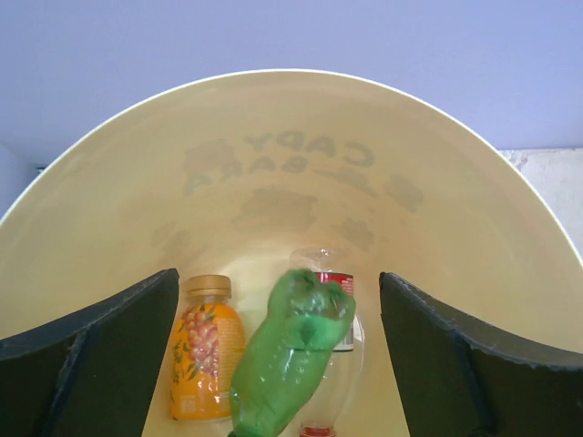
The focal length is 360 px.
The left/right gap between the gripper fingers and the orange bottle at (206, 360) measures 6.2 cm to the left.
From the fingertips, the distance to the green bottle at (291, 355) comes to 12.0 cm.
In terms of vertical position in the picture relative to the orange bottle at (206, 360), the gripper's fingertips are further up.
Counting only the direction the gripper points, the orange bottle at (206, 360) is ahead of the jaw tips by 2.2 cm.
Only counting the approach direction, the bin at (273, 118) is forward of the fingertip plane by 8.4 cm.
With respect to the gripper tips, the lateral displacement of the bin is 0.4 cm to the left.
